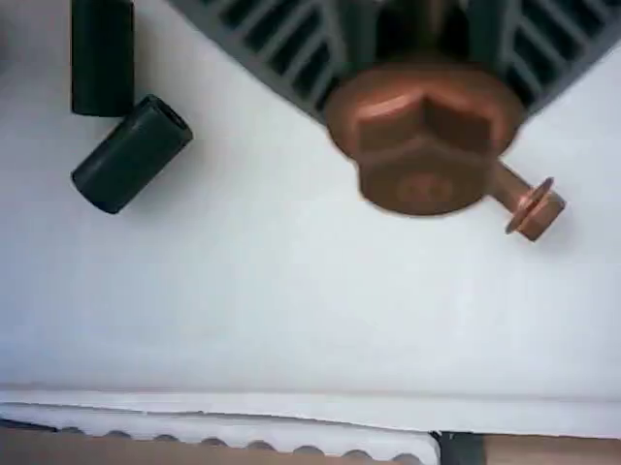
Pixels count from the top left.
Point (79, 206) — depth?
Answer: 25.8 centimeters
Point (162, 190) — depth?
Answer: 26.1 centimeters
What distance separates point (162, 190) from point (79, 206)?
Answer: 4.8 centimeters
